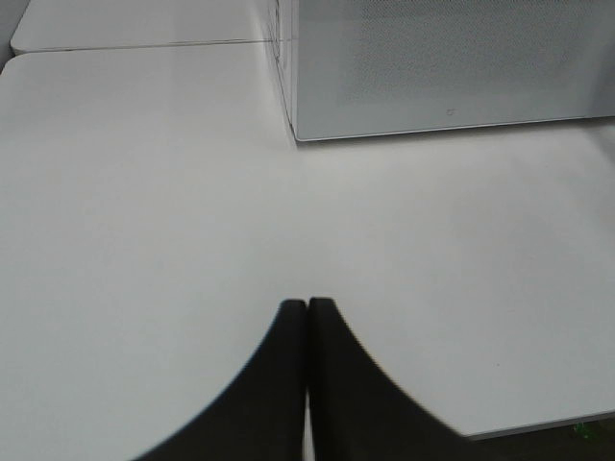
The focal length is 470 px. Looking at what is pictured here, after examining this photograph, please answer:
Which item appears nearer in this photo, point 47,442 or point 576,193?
point 47,442

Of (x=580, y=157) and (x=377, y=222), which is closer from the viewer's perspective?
(x=377, y=222)

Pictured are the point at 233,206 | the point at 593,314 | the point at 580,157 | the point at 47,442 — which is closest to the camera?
the point at 47,442

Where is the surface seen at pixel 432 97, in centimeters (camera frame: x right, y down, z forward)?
(13.7, -12.1, 51.5)

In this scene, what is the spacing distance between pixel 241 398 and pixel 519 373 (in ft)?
1.19

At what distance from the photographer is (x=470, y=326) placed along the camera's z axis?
0.40m

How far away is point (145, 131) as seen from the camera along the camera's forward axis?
1.833 ft

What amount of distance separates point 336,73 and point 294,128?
0.08 metres

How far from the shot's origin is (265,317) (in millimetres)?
403

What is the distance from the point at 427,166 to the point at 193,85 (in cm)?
31.7

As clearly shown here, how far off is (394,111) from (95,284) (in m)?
0.35

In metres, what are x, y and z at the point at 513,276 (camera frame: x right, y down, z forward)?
(0.190, 0.061, 0.436)

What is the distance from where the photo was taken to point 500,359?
1.256 ft

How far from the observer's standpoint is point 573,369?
38.0 centimetres

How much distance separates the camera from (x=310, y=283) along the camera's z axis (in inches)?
16.73

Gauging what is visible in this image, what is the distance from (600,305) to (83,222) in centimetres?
48.2

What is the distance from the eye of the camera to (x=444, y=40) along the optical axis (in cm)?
46.5

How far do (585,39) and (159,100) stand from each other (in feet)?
1.59

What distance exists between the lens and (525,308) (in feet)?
1.36

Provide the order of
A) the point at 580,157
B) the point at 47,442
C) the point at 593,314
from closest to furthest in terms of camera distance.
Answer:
the point at 47,442, the point at 593,314, the point at 580,157

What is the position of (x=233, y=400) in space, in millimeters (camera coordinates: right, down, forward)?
(-11, 30, 74)

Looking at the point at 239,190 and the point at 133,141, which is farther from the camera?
the point at 133,141

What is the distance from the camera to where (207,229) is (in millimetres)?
465
